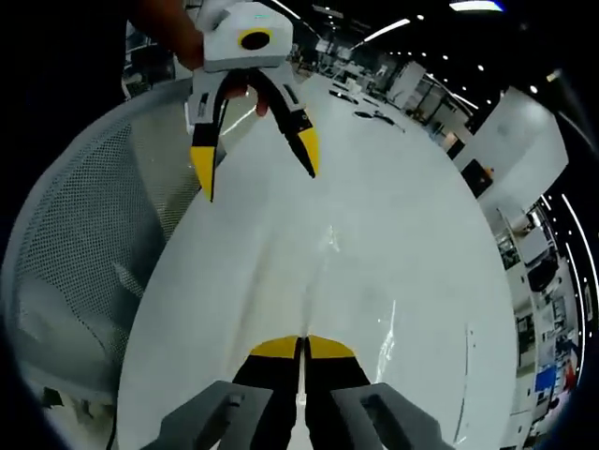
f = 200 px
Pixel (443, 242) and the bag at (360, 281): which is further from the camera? Pixel (443, 242) is the more distant one.
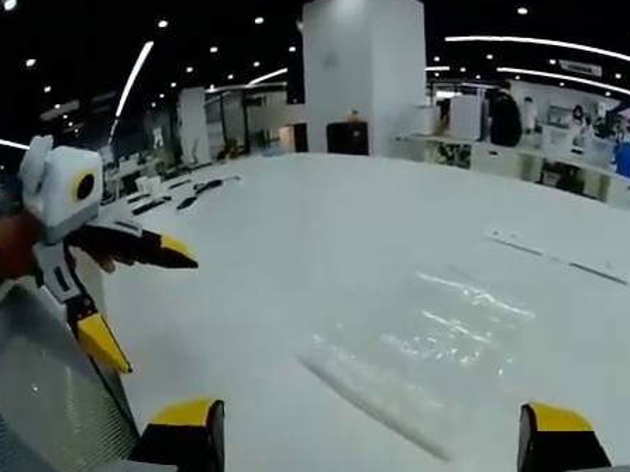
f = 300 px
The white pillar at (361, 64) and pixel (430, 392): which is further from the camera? The white pillar at (361, 64) is the more distant one.
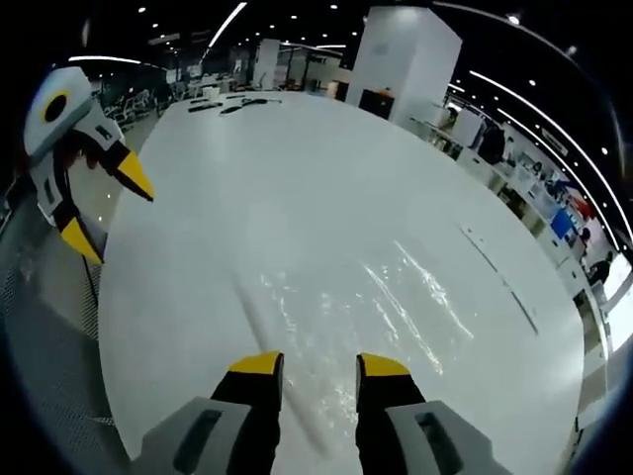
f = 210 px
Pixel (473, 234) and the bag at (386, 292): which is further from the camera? Pixel (473, 234) is the more distant one.
